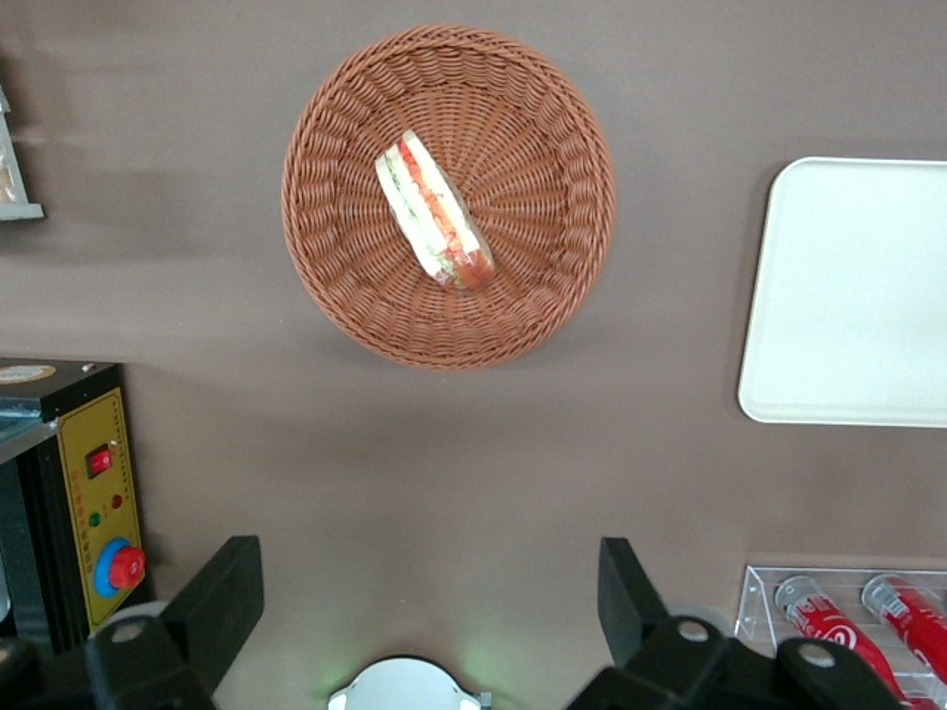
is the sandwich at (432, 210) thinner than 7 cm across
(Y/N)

Y.

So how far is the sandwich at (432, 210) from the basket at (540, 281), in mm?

142 mm.

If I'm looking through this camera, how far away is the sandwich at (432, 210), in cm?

46.3 cm.

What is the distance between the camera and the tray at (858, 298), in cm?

57.3 cm.

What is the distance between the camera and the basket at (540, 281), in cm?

55.7 cm.

